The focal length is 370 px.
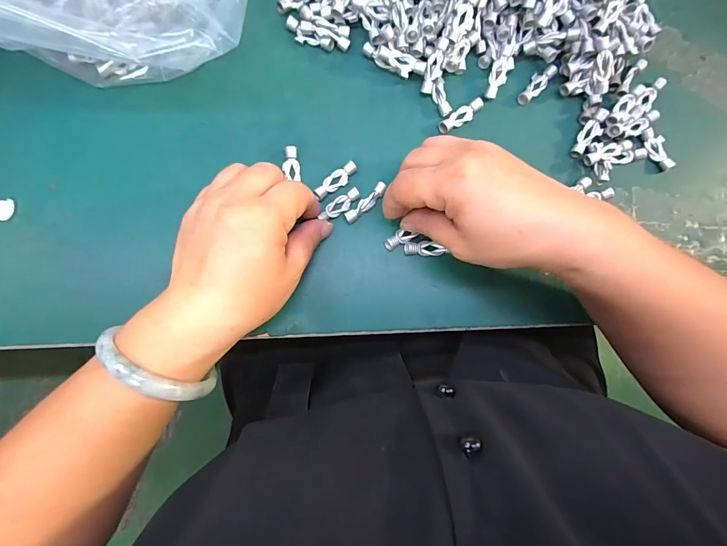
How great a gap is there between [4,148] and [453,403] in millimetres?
338

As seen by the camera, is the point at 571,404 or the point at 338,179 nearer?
the point at 571,404

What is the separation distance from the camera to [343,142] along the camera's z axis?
28.3cm

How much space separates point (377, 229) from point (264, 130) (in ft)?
0.363

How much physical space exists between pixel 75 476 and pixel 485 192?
0.851 feet

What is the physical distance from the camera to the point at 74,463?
0.631 ft

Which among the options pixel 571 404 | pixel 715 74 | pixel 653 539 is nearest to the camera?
pixel 653 539

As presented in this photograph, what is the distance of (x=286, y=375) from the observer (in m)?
0.308

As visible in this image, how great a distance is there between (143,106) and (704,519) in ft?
1.257

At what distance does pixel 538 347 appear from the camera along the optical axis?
0.343 metres

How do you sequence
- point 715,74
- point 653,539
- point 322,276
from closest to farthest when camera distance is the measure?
point 653,539, point 322,276, point 715,74

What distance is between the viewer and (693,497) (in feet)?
0.493

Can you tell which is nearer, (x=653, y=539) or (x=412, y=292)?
(x=653, y=539)

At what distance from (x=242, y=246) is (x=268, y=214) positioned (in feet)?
0.073

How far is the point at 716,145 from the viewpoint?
0.300 meters

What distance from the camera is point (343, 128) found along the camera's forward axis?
11.18 inches

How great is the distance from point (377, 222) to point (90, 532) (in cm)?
25.4

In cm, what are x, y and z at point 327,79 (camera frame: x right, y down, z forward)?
(-2.7, -14.7, 28.4)

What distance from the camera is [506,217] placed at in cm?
19.9

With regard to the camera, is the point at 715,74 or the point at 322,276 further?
the point at 715,74

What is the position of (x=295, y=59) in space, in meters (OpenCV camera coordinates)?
(-0.052, -0.161, 0.282)

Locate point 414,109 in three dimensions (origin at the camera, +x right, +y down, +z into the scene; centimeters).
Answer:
(4.0, -12.6, 28.8)

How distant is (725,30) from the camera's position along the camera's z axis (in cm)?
31.1
